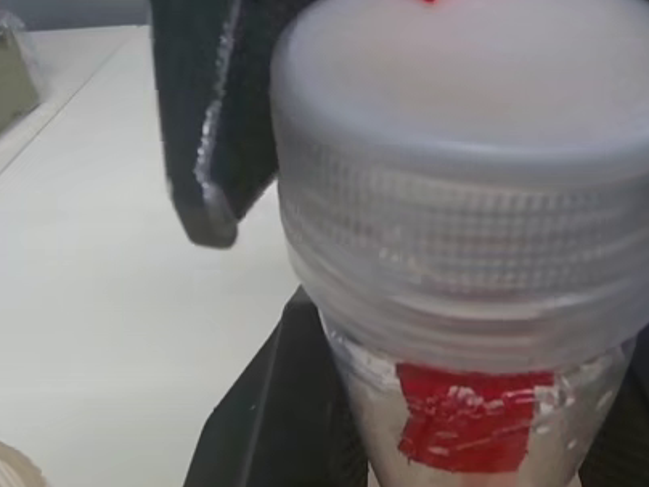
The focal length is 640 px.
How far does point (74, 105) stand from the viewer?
1.744 feet

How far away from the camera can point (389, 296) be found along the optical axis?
0.050 m

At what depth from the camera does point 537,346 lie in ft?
0.161

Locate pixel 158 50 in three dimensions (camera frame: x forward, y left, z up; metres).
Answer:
(0.057, 0.014, 0.017)

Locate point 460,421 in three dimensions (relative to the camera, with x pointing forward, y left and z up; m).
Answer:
(0.056, -0.012, -0.016)

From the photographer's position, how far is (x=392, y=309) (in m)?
0.051

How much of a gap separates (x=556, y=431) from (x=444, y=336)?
17mm

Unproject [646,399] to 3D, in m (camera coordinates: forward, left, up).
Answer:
(0.055, -0.029, -0.014)

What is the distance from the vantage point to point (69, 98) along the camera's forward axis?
54.5cm

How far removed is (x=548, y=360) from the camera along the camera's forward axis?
50 millimetres

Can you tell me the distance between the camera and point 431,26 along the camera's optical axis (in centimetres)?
5.3

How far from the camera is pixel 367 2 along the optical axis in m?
0.056

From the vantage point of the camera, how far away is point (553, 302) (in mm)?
47
